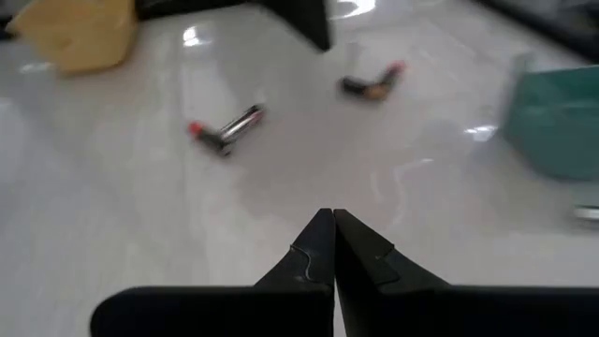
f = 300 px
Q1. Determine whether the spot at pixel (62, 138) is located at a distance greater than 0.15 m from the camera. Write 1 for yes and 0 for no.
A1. 1

